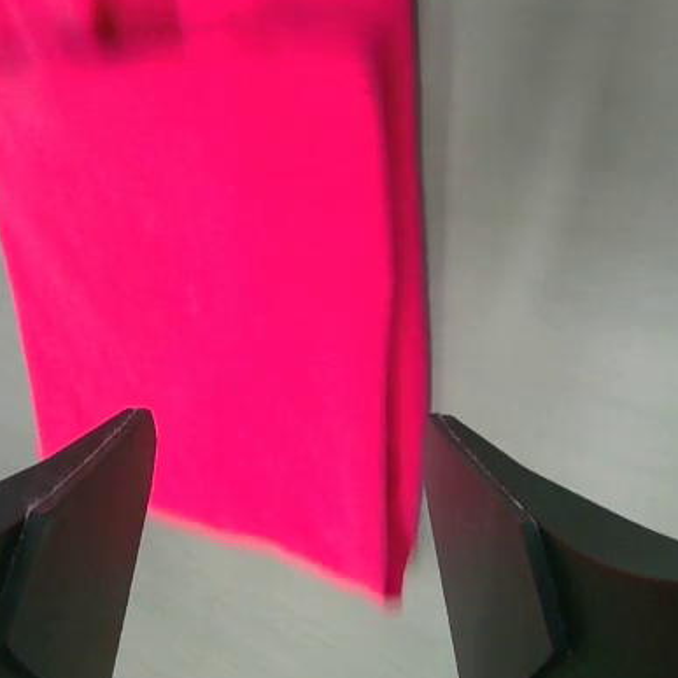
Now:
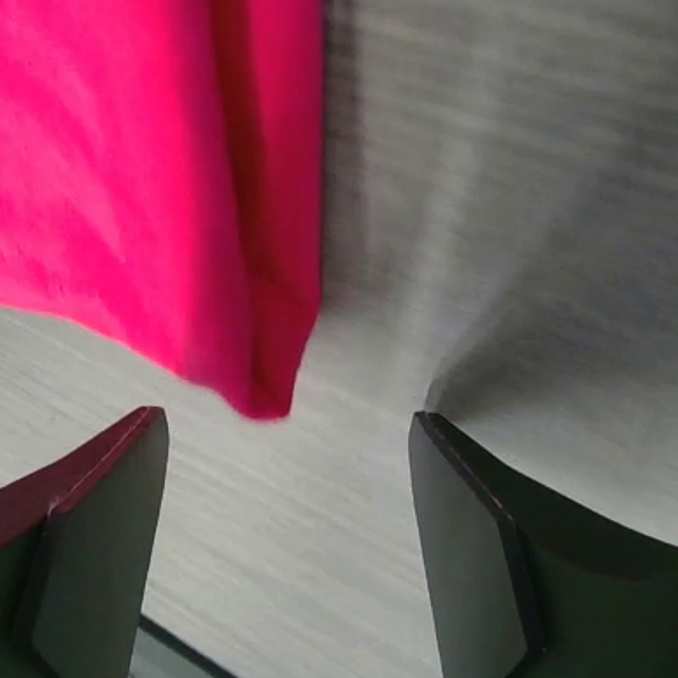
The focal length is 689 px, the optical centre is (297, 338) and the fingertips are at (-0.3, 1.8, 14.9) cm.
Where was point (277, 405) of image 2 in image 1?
[396, 594]
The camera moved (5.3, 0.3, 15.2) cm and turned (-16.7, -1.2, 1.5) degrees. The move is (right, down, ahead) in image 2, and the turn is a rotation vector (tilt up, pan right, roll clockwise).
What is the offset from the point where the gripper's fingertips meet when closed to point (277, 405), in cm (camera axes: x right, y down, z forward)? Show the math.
Match in image 1: (396, 594)
Lens distortion: small
Without the rotation = (396, 594) rotated by (16.7, 1.2, -1.5) degrees = (408, 380)
Shift in x = 408 − 277 = 131 px
Pixels from centre = 408 − 297 = 111 px
Depth = (focal length × move right − pixels from centre × move ahead) ÷ shift = (689 × 5.3 − 111 × 15.2) ÷ 131 = (3651.7 − 1687.2) ÷ 131 = 1964.5 ÷ 131 = 15.0 cm
Right of the camera = (x − centre x) × depth ÷ focal length = (277 − 297) × 15.0 ÷ 689 = -0.4 cm
Down from the camera = (y − centre y) × depth ÷ focal length = (405 − 338) × 15.0 ÷ 689 = 1.5 cm
From the fingertips = (right, down, depth) − fingertips = (-0.4, 1.5, 15.0) − (-0.3, 1.8, 14.9) = (-0.1, -0.3, 0.1) cm
If I closed now, would that point be between the fingertips? yes
